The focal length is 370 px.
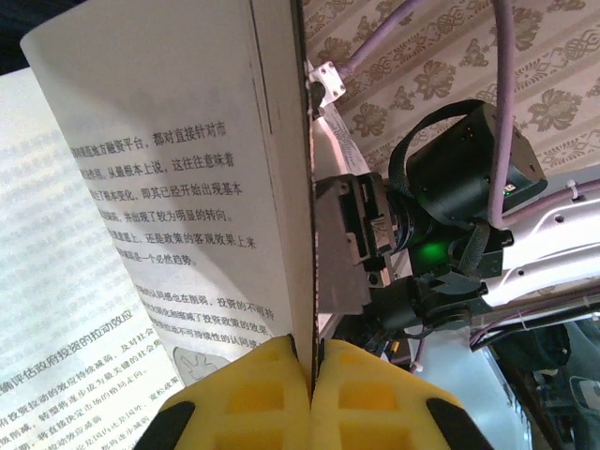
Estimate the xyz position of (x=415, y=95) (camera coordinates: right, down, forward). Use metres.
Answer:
(0.205, -0.238, 0.662)

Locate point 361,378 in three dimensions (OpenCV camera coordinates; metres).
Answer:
(0.011, 0.030, 0.071)

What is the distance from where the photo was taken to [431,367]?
588 mm

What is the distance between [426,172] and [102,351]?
229 mm

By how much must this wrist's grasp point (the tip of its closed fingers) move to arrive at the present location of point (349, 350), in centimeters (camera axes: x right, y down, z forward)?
(0.9, -0.6, -1.1)

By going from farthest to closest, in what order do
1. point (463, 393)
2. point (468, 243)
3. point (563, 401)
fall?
point (563, 401) → point (463, 393) → point (468, 243)

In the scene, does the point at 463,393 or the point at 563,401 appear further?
the point at 563,401

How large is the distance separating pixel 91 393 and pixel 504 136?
10.88 inches

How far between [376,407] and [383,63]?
694mm

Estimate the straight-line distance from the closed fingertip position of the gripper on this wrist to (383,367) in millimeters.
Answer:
24

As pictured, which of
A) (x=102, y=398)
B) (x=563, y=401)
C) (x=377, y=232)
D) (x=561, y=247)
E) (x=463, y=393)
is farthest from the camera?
(x=563, y=401)

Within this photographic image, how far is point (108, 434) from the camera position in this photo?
0.211 meters

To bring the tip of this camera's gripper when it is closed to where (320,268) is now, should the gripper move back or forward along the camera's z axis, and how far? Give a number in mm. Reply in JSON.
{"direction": "forward", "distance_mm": 67}

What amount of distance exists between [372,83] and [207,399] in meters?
0.707

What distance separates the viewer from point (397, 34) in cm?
63.9

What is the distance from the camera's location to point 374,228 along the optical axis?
18.3 cm

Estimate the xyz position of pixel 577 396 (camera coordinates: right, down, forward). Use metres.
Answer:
(0.795, 0.495, 1.050)

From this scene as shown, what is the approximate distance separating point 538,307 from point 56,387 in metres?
0.706

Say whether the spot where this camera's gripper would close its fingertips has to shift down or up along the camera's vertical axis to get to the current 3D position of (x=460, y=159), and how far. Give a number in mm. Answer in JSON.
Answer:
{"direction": "up", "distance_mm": 73}

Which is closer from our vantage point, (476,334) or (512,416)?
(476,334)

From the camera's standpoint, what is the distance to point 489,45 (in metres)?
0.587

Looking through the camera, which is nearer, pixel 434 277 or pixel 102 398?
pixel 102 398

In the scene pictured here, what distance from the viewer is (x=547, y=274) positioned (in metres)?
0.342

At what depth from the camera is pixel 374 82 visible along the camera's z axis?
0.686 m

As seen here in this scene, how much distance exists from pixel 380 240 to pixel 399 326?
30.9cm

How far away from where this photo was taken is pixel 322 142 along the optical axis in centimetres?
21.3

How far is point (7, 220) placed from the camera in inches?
8.28
